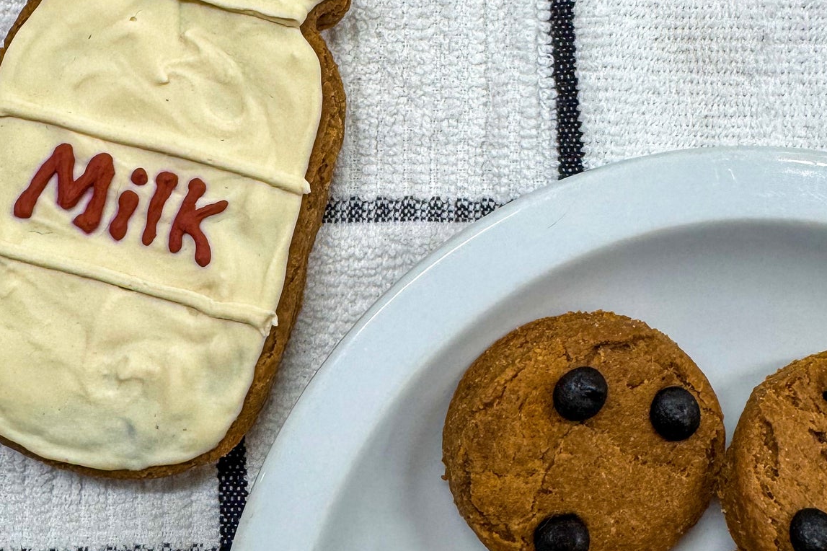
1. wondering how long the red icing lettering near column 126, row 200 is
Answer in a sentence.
Physically, the red icing lettering near column 126, row 200 is about 4 cm in length.
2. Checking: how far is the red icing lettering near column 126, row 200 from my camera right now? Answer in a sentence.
The camera depth at the red icing lettering near column 126, row 200 is 24 cm.
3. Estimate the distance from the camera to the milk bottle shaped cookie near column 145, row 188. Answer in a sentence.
Looking through the camera, the milk bottle shaped cookie near column 145, row 188 is about 24 cm away.
